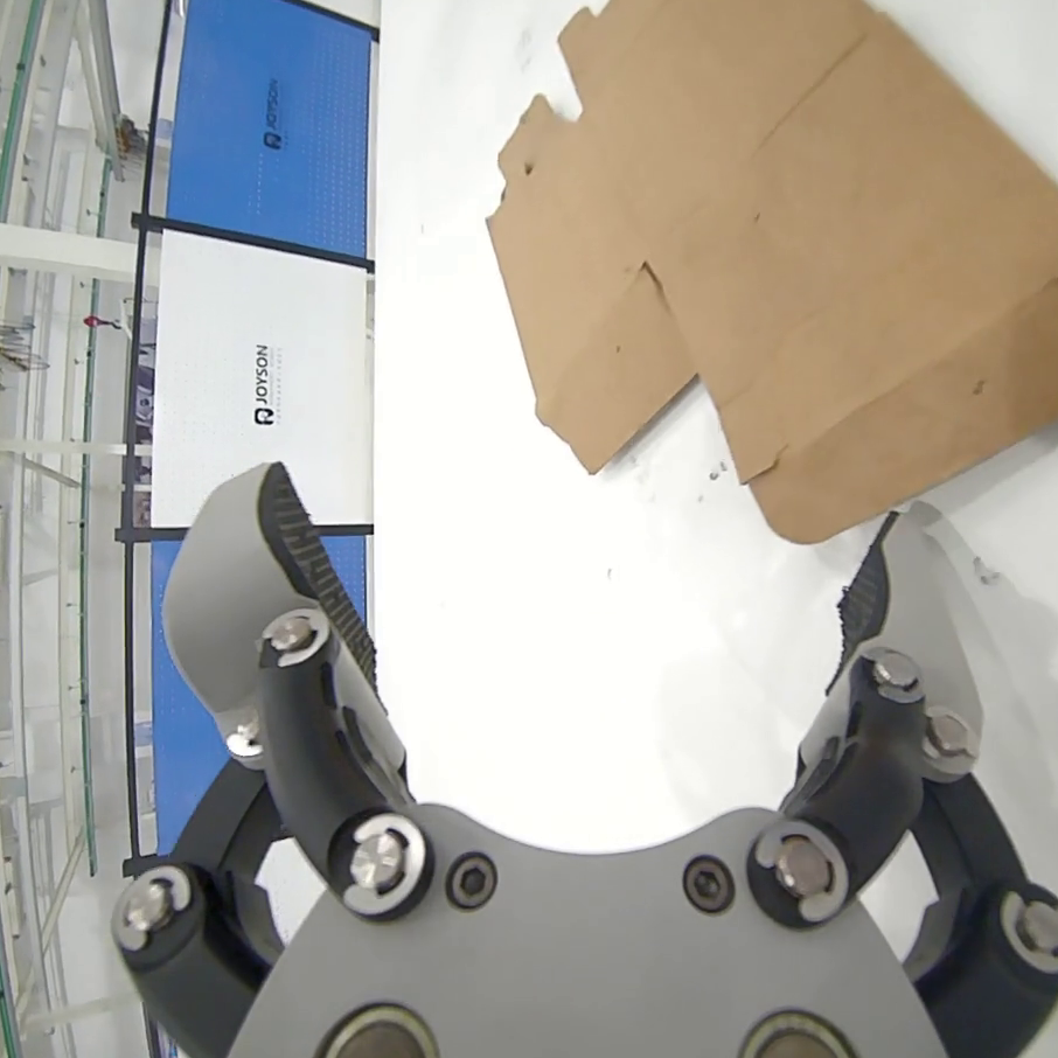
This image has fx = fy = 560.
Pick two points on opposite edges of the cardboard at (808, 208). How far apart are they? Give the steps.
Physical size ≈ 14.9 cm
Opposite edges: (572, 446), (942, 74)
Size in the image = √((942 − 572)² + (446 − 74)²) = 525 px
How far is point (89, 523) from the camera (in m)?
4.62
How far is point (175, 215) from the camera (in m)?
2.43
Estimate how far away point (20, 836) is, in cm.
356.4
